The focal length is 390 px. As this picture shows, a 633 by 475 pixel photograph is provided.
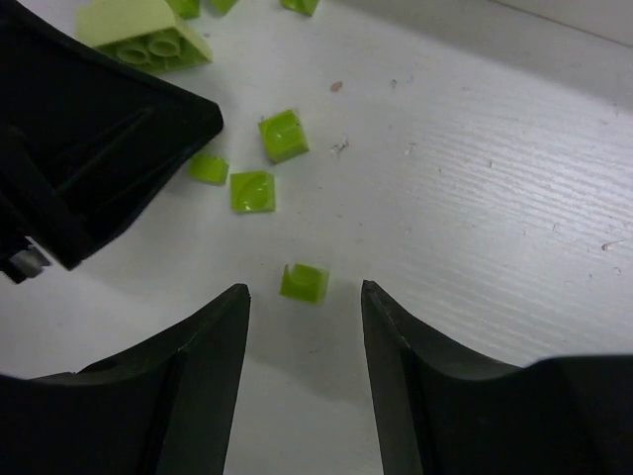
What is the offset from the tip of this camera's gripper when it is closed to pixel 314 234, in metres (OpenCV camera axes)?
(0.003, -0.022, 0.022)

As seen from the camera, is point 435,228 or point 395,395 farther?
point 435,228

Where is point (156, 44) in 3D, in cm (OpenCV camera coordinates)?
(-7.1, -8.7, 17.1)

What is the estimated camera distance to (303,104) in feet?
0.570

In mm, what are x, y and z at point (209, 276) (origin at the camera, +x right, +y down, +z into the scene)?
(-51, 17, 183)

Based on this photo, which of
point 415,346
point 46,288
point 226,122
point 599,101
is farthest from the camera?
point 46,288

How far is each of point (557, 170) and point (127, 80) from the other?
158mm

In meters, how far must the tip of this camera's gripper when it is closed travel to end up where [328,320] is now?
0.027

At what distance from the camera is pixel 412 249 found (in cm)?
16.1

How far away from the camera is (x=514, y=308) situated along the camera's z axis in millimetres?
152

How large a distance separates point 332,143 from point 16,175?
0.370 feet

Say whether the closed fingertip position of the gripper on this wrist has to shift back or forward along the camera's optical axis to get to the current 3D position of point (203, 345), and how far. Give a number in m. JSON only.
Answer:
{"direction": "back", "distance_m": 0.059}

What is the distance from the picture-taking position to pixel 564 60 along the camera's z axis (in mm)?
150

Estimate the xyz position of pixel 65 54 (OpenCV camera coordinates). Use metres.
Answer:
(-0.071, -0.052, 0.108)

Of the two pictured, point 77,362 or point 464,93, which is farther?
point 77,362

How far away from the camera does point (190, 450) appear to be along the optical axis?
0.081 m

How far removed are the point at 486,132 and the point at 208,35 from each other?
0.444 feet

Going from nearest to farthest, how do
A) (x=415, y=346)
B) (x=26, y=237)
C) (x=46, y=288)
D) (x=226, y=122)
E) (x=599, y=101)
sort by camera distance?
1. (x=415, y=346)
2. (x=26, y=237)
3. (x=599, y=101)
4. (x=226, y=122)
5. (x=46, y=288)

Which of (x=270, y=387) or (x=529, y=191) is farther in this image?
(x=270, y=387)

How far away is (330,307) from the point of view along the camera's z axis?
169 millimetres

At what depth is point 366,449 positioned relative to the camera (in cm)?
16.4

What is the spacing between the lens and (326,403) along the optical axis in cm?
16.8

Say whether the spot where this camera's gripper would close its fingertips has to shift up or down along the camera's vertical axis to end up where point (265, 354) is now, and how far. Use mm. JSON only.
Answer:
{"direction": "down", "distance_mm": 32}

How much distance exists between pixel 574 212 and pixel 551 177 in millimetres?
16

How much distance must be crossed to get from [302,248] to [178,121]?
0.235ft

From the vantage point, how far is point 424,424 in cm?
6.2

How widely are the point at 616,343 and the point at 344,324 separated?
102 mm
